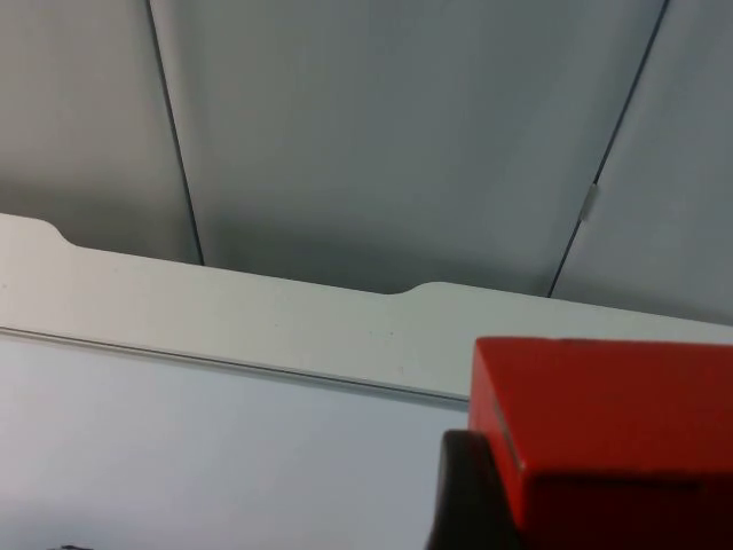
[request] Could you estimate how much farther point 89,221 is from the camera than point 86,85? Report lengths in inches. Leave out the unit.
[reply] 6.2
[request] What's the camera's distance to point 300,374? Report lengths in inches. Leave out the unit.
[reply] 25.5
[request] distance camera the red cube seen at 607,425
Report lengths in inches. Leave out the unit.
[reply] 3.7
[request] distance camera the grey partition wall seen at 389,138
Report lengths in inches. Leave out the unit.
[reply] 25.1
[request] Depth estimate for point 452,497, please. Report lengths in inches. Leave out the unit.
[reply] 3.6
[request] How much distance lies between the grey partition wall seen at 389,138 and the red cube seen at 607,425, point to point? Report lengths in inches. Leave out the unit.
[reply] 22.3
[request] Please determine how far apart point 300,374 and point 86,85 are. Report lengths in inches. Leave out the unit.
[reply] 13.2
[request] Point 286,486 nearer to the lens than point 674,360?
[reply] No
